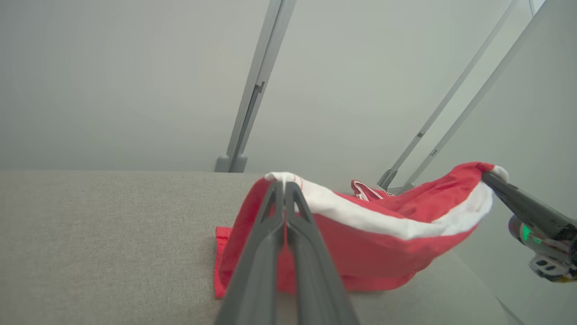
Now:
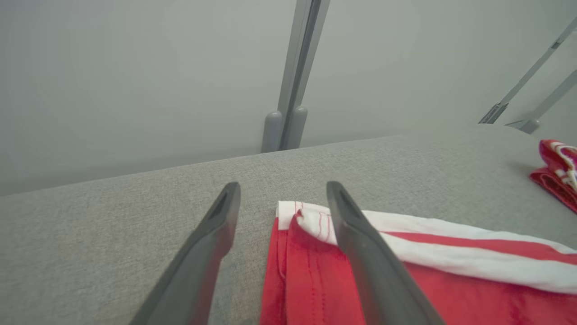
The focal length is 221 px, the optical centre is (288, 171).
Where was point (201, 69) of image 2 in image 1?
[180, 124]
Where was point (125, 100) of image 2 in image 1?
[128, 134]
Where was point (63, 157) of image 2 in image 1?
[72, 163]
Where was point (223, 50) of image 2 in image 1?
[196, 116]
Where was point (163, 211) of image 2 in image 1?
[162, 180]
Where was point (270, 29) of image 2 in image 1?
[225, 109]
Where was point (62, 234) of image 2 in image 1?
[121, 180]
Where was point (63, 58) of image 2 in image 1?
[101, 106]
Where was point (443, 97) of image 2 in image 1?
[345, 161]
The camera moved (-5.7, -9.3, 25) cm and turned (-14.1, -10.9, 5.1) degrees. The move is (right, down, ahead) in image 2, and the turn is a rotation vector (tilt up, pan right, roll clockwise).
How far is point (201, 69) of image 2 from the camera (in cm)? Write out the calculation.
Match in image 1: (180, 124)
Lens distortion: small
Corrected for the turn = (180, 124) rotated by (14.1, 10.9, -5.1) degrees = (216, 77)
Shift in x = 216 - 201 = 15 px
Pixels from centre = 216 - 288 = -72 px
Depth = (focal length * move right - pixels from centre * move ahead) / shift = (221 * (-5.7) - (-72) * 25) / 15 = (-1259.7 - (-1800)) / 15 = 540.3 / 15 = 36.0 cm
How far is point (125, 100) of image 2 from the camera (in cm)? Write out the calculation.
Match in image 1: (128, 134)
Lens distortion: small
Corrected for the turn = (128, 134) rotated by (14.1, 10.9, -5.1) degrees = (173, 95)
Shift in x = 173 - 125 = 48 px
Pixels from centre = 173 - 288 = -115 px
Depth = (focal length * move right - pixels from centre * move ahead) / shift = (221 * (-5.7) - (-115) * 25) / 48 = (-1259.7 - (-2875)) / 48 = 1615.3 / 48 = 33.7 cm
